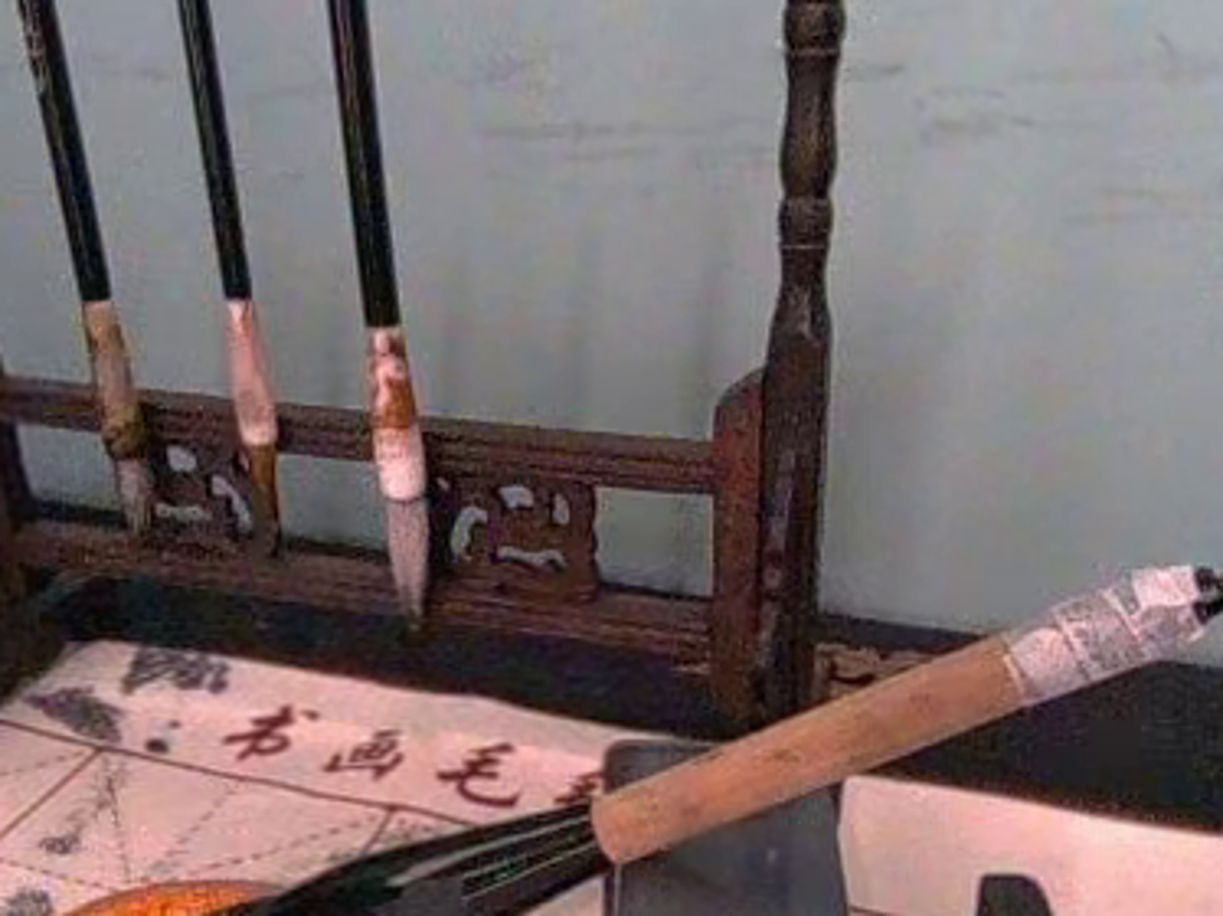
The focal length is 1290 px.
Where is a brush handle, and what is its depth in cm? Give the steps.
Position in the image: (1133, 623)
Edge pixels: (600, 845), (1209, 589)
Span in the image = √((1209 - 600)² + (845 - 589)²) = 661 px
True span ≈ 11.6 cm
Distance from the camera = focal length · true span / span in the image = 1290 · 11.6 / 661 = 22.6 cm
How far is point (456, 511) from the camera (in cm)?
34.2
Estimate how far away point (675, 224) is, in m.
0.415
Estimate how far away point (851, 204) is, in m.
0.394
